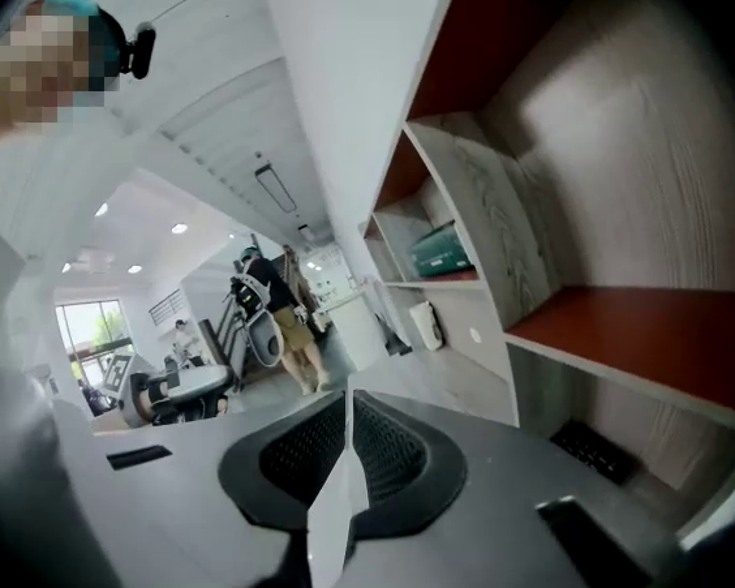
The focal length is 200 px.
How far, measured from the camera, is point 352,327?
5.115 ft

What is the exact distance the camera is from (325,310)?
4.927 feet

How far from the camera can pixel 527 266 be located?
0.215m

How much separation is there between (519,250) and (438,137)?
17.3cm

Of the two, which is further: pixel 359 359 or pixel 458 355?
pixel 359 359

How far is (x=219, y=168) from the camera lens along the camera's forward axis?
1.750 metres

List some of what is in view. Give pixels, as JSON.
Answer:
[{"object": "keyboard", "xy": [598, 451]}]

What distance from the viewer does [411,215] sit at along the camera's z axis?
518mm

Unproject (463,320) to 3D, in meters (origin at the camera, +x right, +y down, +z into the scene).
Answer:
(0.313, 0.085, 0.609)

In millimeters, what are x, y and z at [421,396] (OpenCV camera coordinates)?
(178, 335, 593)

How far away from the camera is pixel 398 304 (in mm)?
860

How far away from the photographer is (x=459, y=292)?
1.838 feet

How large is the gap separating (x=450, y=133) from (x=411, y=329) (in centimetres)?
76.7

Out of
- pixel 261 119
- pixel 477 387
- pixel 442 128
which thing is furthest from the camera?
pixel 261 119

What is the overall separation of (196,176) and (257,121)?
896 millimetres

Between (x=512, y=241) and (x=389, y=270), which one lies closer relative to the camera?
(x=512, y=241)

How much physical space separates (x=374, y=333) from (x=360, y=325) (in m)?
0.147

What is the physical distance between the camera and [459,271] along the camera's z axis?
1.098 feet
